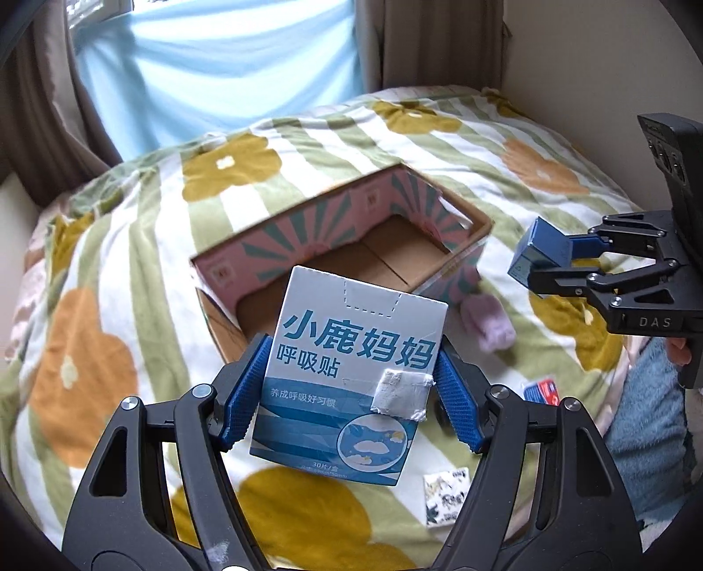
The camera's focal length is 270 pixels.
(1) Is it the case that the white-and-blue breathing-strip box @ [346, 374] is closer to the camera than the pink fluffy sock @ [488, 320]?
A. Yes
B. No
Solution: A
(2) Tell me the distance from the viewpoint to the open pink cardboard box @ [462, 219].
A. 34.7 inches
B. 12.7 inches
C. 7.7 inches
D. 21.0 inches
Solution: B
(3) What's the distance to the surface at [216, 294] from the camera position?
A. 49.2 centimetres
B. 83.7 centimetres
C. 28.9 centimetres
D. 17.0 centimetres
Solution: C
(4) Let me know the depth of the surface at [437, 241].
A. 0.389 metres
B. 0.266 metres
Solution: A
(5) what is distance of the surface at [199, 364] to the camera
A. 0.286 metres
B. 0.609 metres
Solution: A
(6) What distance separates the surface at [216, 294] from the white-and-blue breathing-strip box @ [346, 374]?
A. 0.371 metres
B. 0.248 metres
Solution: B
